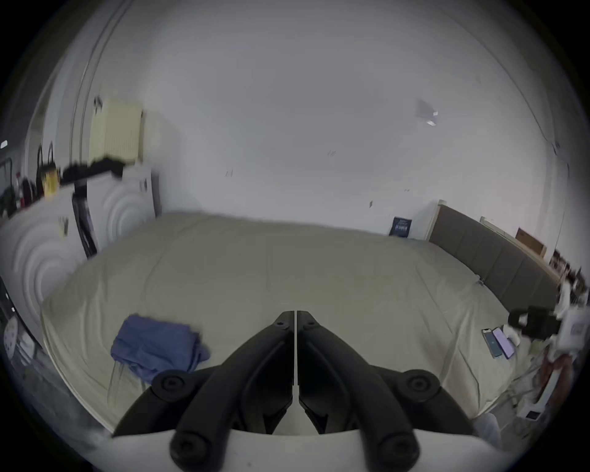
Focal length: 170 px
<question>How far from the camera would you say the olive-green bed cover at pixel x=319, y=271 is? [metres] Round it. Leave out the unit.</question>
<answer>0.69</answer>
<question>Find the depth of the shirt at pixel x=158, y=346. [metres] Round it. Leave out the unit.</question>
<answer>0.27</answer>
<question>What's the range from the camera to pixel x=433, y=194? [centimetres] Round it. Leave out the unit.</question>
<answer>107</answer>
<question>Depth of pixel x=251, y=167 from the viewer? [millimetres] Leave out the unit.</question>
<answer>1061</answer>
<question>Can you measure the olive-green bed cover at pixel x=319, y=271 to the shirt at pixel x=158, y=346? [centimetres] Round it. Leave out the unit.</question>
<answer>61</answer>
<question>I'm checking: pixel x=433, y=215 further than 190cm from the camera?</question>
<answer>No</answer>
